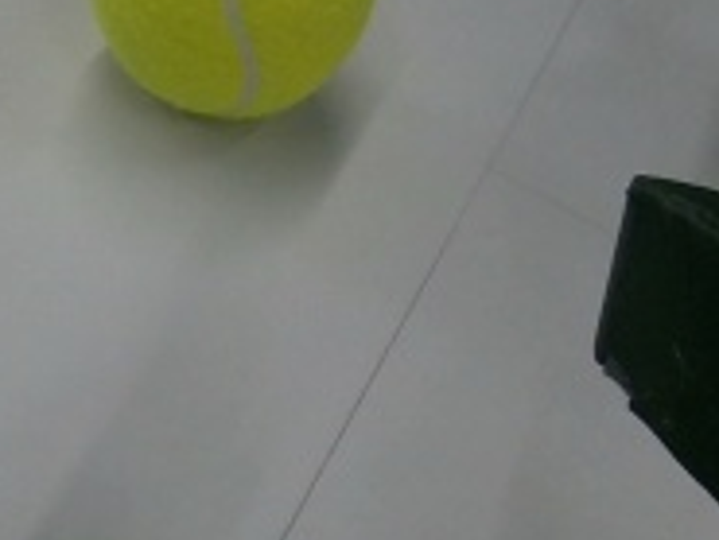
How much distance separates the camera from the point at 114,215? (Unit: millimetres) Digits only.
185
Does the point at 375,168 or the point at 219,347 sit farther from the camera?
point at 375,168
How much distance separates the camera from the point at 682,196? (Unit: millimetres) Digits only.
96
